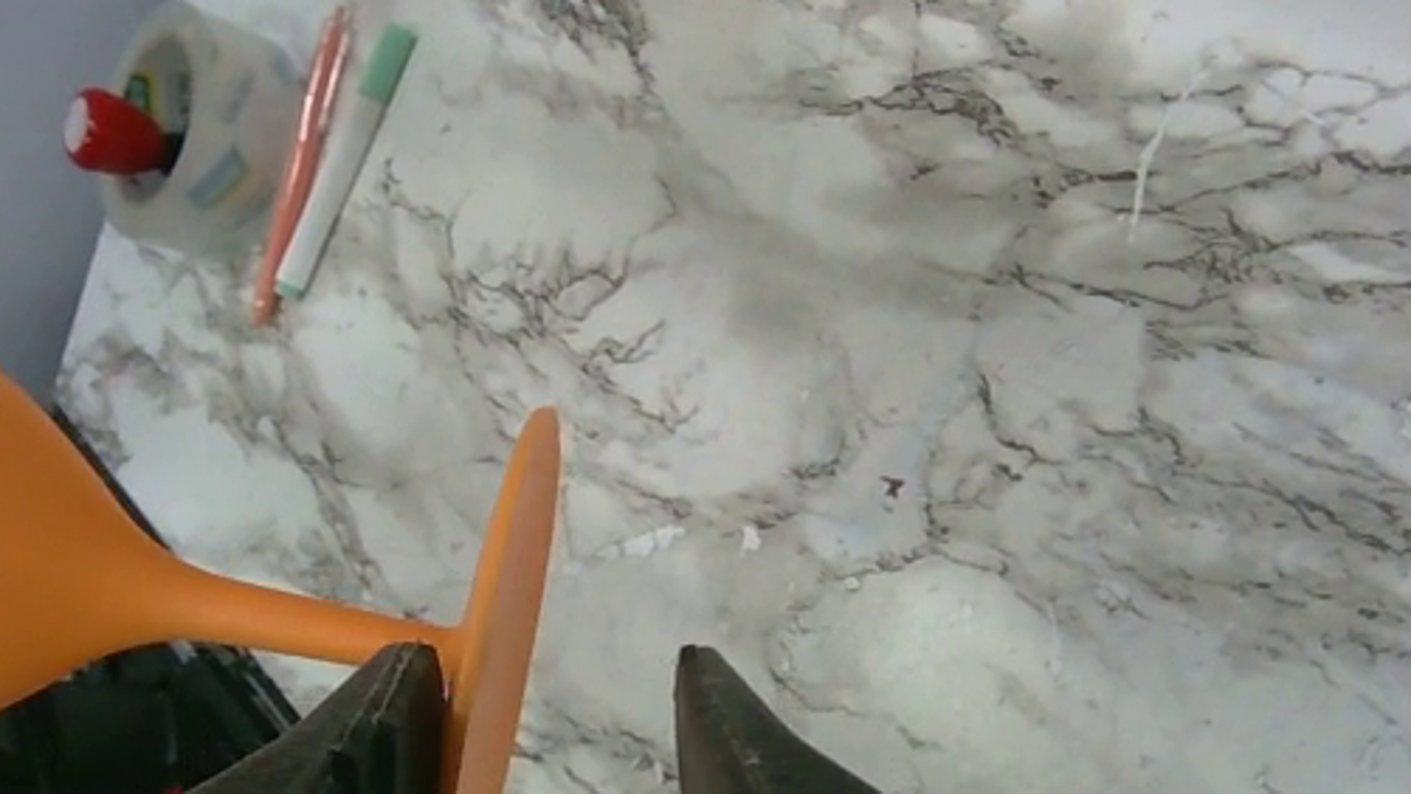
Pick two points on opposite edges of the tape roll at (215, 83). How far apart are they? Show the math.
Real size ≈ 10.3 cm
Edges: (163, 246), (227, 24)
Size in the image = sqrt((227 - 163)^2 + (246 - 24)^2) = 231 px
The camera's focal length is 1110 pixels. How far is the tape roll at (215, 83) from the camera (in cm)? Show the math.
Distance = focal length * real size / size in the image = 1110 * 10.3 / 231 = 49.5 cm
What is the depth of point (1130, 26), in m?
0.260
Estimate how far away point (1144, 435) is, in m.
0.251
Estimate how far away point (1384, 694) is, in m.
0.218
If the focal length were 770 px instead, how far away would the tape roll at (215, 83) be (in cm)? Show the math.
Distance = focal length * real size / size in the image = 770 * 10.3 / 231 = 34.3 cm
